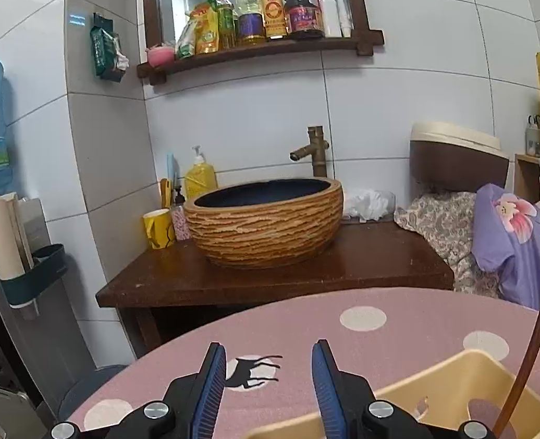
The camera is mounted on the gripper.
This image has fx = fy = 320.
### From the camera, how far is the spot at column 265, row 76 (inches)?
Approximately 36.8 in

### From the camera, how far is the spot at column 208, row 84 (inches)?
Approximately 37.6 in

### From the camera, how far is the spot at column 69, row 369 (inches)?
Approximately 26.9 in

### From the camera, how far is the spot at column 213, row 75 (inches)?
Approximately 37.2 in

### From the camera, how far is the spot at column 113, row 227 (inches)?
Approximately 30.4 in

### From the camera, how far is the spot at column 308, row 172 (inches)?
Approximately 39.3 in

